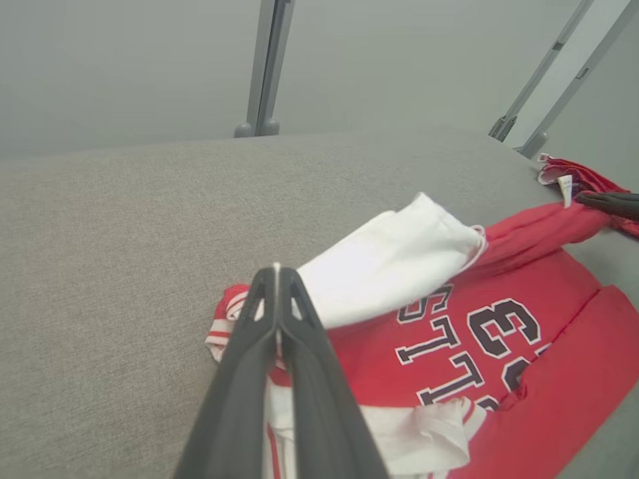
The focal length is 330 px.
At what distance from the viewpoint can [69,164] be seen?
296 mm

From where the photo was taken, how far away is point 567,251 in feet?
1.33

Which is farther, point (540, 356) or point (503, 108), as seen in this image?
point (503, 108)

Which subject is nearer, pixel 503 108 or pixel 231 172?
pixel 231 172

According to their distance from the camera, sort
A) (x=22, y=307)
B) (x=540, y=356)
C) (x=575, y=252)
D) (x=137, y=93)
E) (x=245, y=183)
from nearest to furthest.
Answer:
(x=22, y=307) → (x=540, y=356) → (x=245, y=183) → (x=575, y=252) → (x=137, y=93)

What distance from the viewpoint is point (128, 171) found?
0.31m

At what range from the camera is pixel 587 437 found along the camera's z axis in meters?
0.23

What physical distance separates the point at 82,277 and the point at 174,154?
18.5 cm

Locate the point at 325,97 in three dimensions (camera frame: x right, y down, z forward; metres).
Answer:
(0.013, -0.334, 0.786)

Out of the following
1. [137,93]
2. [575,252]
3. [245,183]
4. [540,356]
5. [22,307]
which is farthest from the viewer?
[137,93]

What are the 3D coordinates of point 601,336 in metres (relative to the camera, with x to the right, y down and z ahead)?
(0.250, 0.086, 0.303)

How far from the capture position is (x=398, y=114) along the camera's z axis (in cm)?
95.3

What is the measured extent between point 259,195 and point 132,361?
190 millimetres

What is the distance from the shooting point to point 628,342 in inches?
12.11

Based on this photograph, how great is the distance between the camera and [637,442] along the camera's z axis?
24.7 centimetres

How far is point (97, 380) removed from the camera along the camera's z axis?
0.549 ft

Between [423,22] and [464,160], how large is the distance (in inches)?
18.02

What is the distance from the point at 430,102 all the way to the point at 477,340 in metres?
0.89

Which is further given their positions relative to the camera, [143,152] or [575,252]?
[575,252]

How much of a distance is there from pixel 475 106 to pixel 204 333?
1.18 meters

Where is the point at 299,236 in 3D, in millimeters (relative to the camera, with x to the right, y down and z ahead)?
(-18, -2, 293)

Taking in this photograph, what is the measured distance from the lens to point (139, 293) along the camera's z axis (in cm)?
21.2

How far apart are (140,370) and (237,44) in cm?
59.6
